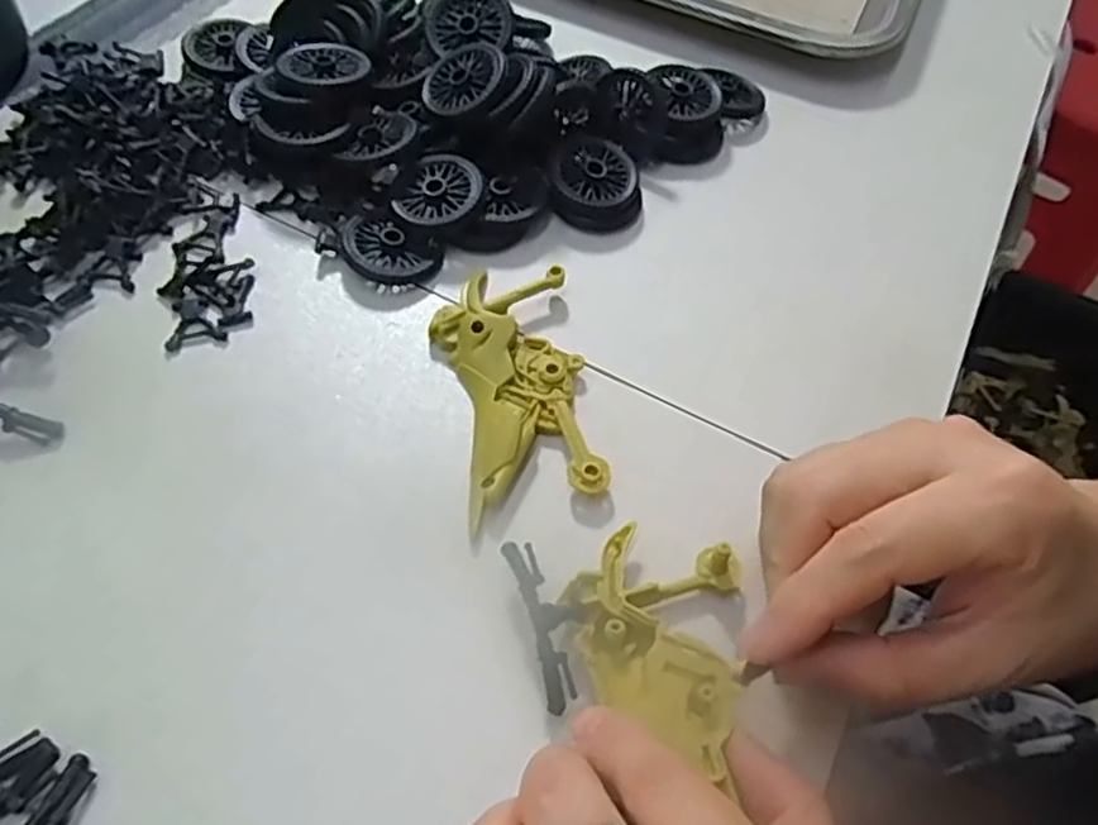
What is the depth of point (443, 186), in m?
0.31
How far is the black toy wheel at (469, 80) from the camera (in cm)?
33.0
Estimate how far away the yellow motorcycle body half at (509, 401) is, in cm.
27.9
